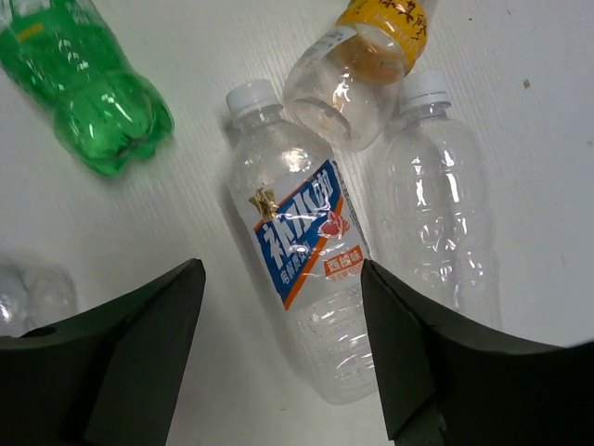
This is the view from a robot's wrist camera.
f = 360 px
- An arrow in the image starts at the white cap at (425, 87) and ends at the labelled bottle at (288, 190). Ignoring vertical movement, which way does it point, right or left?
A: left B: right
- A: left
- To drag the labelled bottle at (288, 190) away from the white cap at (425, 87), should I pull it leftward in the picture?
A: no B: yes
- B: yes
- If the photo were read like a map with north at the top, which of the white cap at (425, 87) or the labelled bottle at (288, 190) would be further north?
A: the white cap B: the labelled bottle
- A: the white cap
